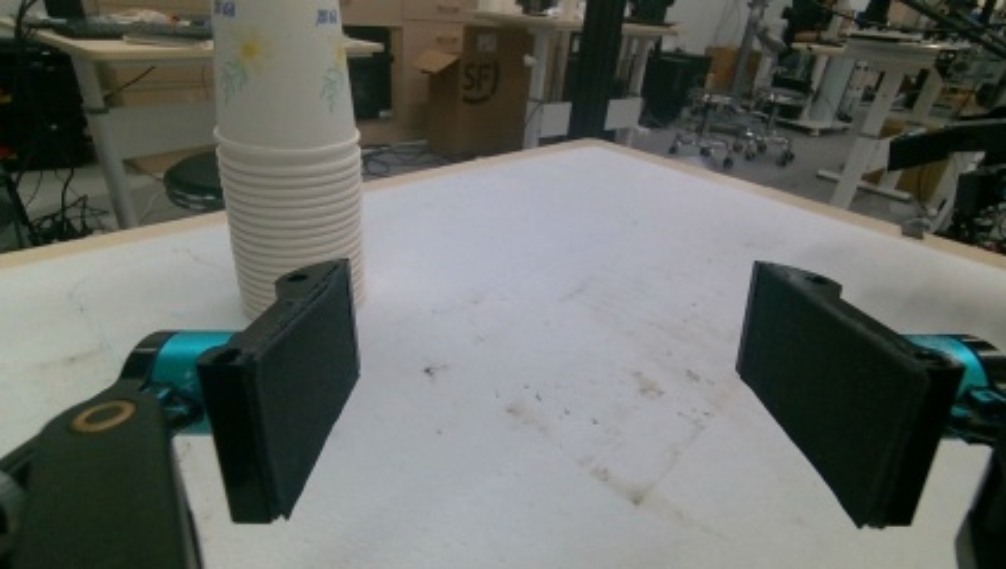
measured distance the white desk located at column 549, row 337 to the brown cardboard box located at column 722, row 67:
512 centimeters.
